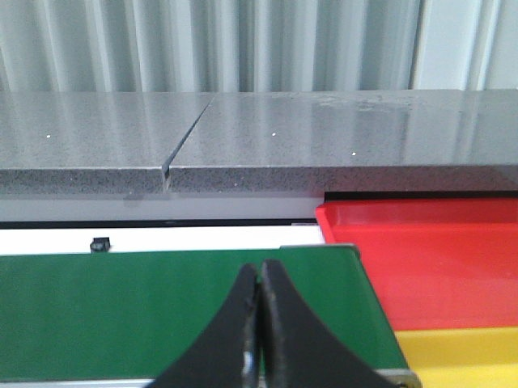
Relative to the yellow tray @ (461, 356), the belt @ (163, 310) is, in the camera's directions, 0.242 metres to the left, 0.044 metres up and 0.023 metres back.
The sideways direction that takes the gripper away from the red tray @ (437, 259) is left.
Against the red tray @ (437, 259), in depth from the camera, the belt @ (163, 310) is closer.
